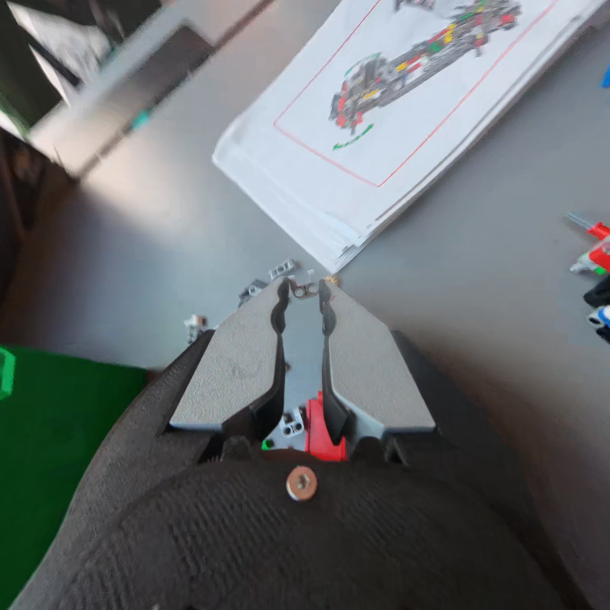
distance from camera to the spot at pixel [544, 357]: 141 millimetres.
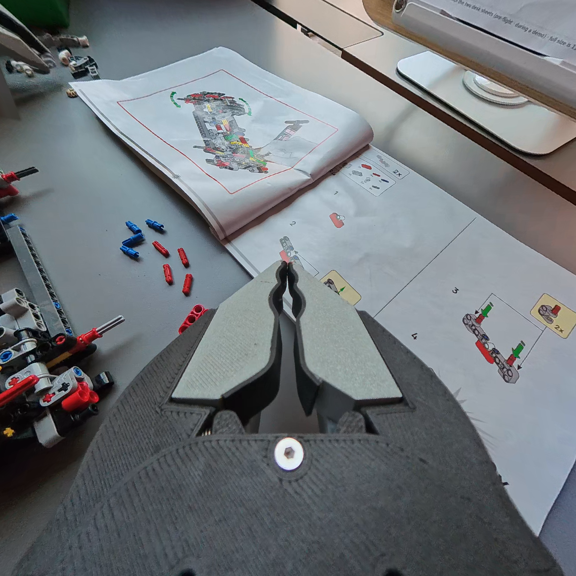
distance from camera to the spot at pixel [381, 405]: 64 millimetres.
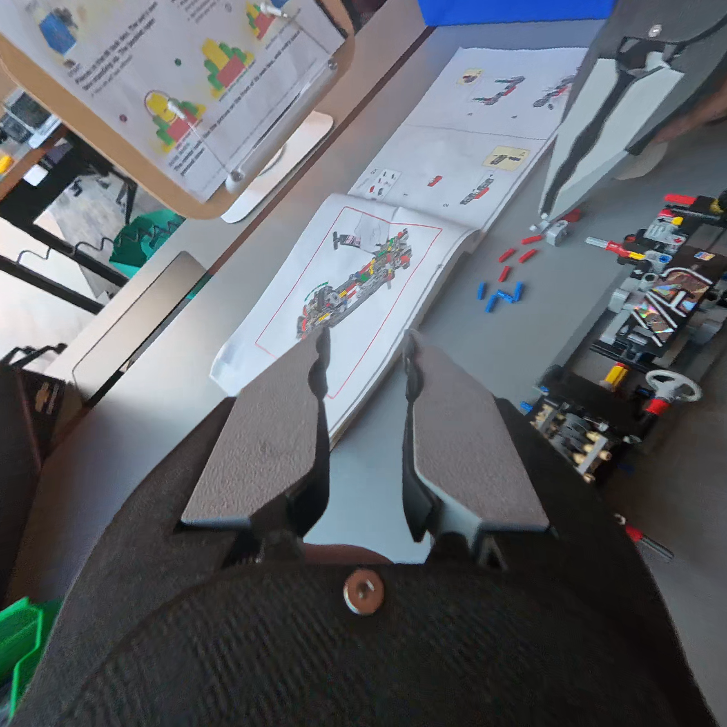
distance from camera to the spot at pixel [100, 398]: 472 millimetres.
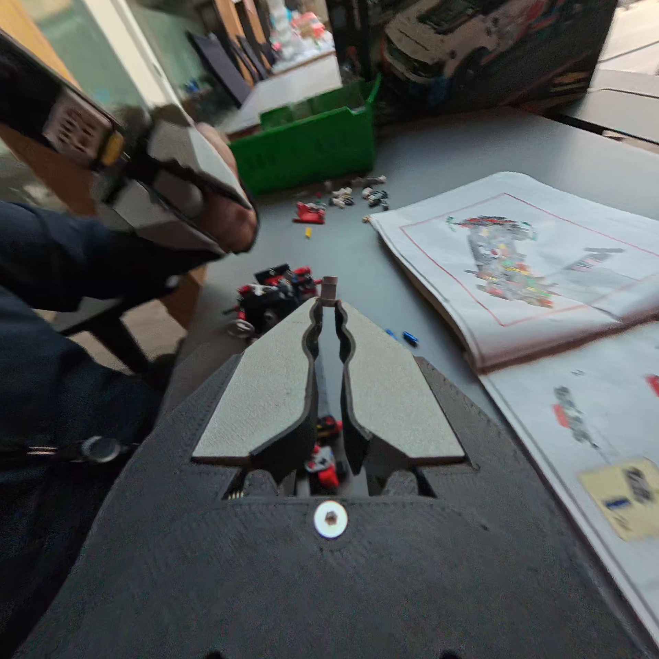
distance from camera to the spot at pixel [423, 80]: 544 millimetres.
